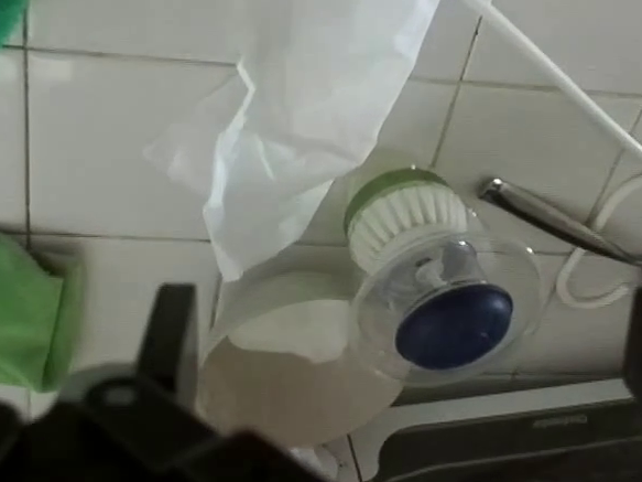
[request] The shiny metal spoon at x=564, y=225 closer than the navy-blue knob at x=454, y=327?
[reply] nope
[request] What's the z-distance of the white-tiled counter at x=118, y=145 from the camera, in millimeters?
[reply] 417 mm
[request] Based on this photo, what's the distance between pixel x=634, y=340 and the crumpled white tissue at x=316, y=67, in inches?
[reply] 10.1 in
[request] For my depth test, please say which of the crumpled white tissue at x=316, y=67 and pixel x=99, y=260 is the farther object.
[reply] pixel x=99, y=260
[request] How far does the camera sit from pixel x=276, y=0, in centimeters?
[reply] 37.8 cm
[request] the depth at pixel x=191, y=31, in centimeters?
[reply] 38.7 cm
